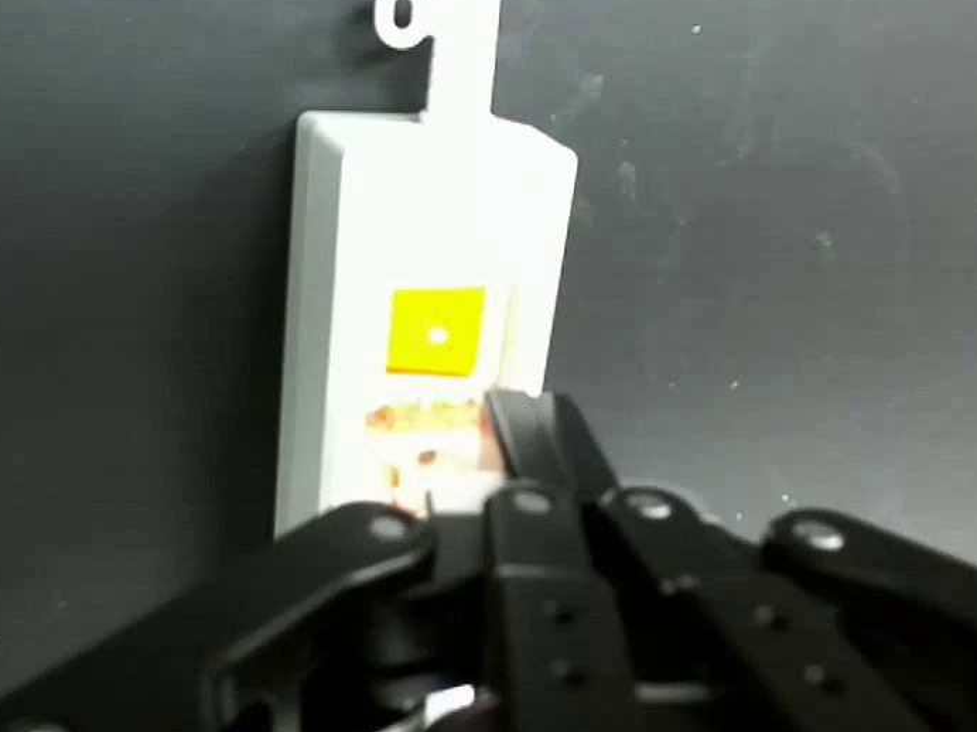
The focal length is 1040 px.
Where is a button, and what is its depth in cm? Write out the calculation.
Location: (437, 317)
Edge pixels: (390, 327), (479, 333)
Size in the image = sqrt((479 - 390)**2 + (333 - 327)**2) = 89 px
Physical size ~ 2.0 cm
Depth = focal length * physical size / size in the image = 1040 * 2.0 / 89 = 23.4 cm
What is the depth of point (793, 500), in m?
0.319
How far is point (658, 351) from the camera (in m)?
0.284
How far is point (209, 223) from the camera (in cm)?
23.4
